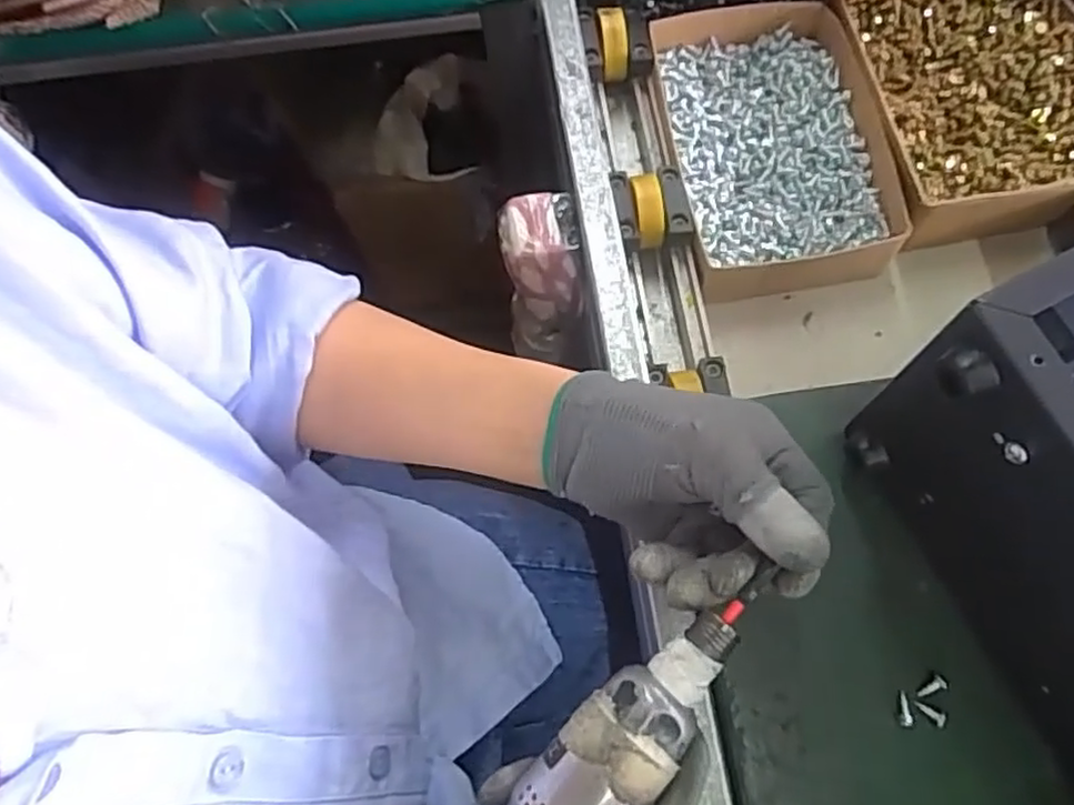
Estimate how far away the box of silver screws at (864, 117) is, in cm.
54.1
